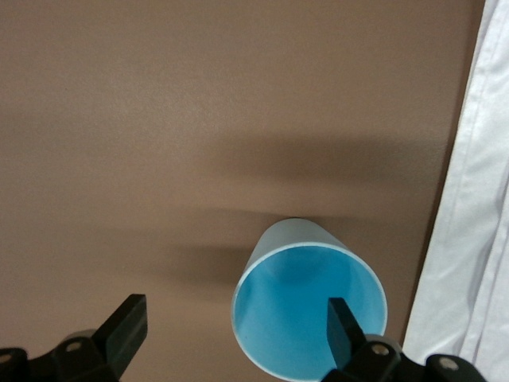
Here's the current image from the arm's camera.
Question: Is the wrinkled white cloth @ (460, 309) located on the left relative to the gripper in this image? Return a boolean.
Answer: False

Question: What's the remaining forward stroke to the blue cup?
Answer: 2.7 inches

Question: In the wrist view, how should the gripper be shifted to sit in line with the blue cup?
Answer: Right: 1.7 inches / up: 0.1 inches

Question: Is the wrinkled white cloth still farther away than 6 inches along the line the tool tip is pointing? Return a boolean.
Answer: False

